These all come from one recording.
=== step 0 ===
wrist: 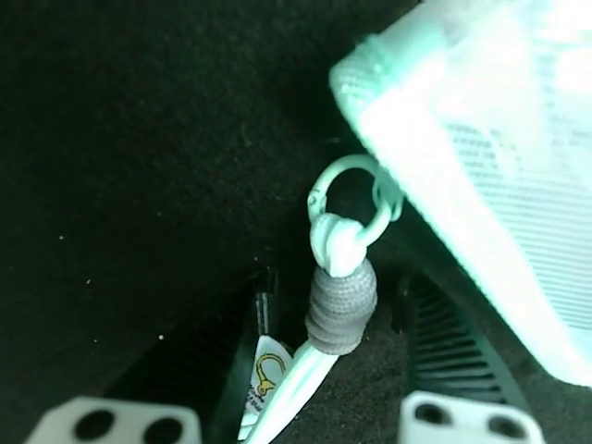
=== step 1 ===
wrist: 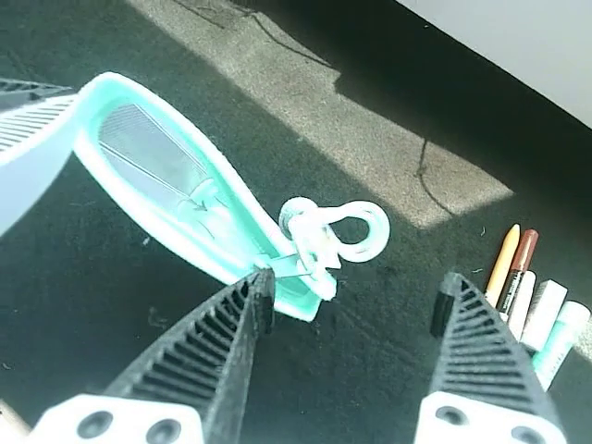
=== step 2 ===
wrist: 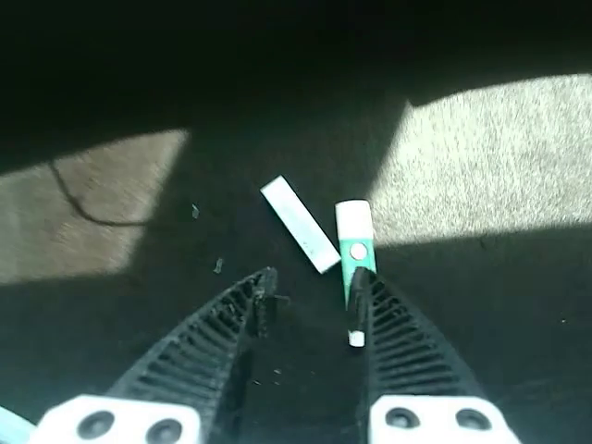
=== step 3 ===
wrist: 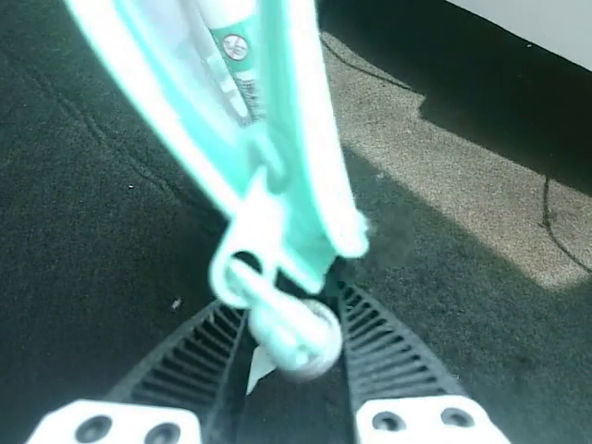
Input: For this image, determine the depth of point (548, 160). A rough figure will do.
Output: From where the picture was taken, point (548, 160) is about 12 inches away.
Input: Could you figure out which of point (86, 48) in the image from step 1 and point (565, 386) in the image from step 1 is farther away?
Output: Seen from the camera, of point (86, 48) in the image from step 1 and point (565, 386) in the image from step 1 the further one is point (86, 48) in the image from step 1.
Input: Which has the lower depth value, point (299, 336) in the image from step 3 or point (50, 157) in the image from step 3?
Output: Of point (299, 336) in the image from step 3 and point (50, 157) in the image from step 3, the camera is closer to point (299, 336) in the image from step 3.
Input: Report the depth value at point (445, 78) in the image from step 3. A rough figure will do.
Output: In camera coordinates, point (445, 78) in the image from step 3 has a depth of 13 inches.
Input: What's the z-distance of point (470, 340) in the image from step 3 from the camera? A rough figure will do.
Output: The image puts point (470, 340) in the image from step 3 at a depth of 10 inches.
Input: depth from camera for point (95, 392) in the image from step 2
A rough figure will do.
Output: Along the camera's viewing axis, point (95, 392) in the image from step 2 is 11 inches out.
